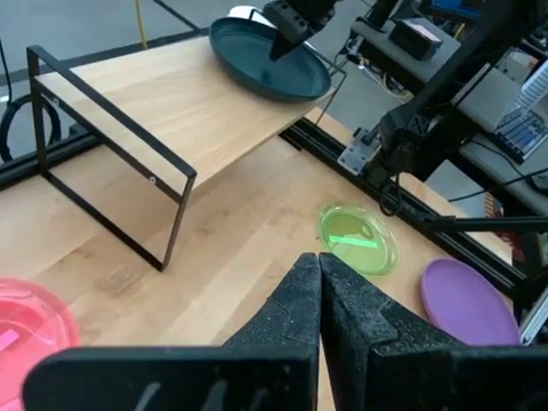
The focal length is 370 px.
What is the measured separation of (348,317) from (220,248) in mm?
447

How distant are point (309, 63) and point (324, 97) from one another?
0.206 ft

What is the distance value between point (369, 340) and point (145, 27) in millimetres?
2662

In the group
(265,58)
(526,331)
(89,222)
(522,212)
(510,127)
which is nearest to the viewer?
(89,222)

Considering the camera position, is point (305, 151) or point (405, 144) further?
point (305, 151)

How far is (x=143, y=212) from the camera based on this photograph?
495mm

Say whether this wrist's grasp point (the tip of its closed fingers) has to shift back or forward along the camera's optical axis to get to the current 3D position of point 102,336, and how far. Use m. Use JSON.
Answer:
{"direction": "forward", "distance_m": 0.270}

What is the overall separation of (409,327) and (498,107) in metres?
1.128

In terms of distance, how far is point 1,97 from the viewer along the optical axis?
159.3 cm

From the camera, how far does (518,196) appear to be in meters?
0.871

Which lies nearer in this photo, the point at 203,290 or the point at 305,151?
the point at 203,290

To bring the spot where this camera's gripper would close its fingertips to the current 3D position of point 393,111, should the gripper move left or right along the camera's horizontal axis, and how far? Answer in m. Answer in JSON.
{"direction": "right", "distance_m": 0.205}

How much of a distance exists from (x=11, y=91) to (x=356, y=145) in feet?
5.221

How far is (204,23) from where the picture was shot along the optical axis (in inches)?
104.89

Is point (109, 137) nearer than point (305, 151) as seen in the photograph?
Yes

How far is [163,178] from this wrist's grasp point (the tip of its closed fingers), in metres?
0.272

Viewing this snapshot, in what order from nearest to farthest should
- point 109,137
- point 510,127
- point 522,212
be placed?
point 109,137, point 522,212, point 510,127

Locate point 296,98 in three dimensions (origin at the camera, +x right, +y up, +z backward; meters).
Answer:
(0.031, 0.146, -0.507)

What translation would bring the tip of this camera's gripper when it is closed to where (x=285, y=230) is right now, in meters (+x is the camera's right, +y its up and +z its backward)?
(0.005, -0.018, -0.470)

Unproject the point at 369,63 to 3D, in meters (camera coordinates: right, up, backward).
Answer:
(0.260, 0.387, -0.998)

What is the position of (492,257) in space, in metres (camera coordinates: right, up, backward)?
(0.446, -0.106, -0.733)

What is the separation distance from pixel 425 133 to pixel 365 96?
2334 millimetres

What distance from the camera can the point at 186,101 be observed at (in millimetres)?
445

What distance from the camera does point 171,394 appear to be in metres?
0.036

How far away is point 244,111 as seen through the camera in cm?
47.9

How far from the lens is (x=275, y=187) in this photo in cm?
63.4

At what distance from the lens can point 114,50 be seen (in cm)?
207.0
